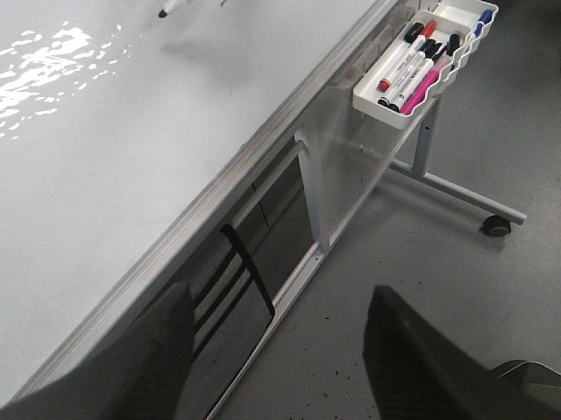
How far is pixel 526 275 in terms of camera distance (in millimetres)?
1108

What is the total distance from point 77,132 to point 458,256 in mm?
1082

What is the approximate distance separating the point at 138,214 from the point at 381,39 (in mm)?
414

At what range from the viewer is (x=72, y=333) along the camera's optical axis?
0.954 ft

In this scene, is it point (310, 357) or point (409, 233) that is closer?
point (310, 357)

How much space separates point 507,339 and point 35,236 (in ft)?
3.508

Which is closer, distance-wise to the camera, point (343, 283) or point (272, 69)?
point (272, 69)

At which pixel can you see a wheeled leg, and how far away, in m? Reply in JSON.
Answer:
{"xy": [496, 226], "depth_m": 1.153}

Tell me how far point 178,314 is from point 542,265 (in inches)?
48.87

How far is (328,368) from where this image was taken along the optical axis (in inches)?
40.98

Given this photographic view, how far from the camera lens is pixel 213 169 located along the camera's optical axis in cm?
34.4

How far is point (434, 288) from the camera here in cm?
111.8

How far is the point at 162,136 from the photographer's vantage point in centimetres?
31.8

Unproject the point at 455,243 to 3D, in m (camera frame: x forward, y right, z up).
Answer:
(1.178, 0.473, -0.139)

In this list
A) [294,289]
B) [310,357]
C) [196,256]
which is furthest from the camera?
[310,357]

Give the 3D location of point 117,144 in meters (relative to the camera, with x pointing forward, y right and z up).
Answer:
(0.300, -0.112, 0.033)

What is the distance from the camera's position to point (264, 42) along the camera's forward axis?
1.194ft

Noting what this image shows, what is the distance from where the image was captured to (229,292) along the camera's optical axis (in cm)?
49.4
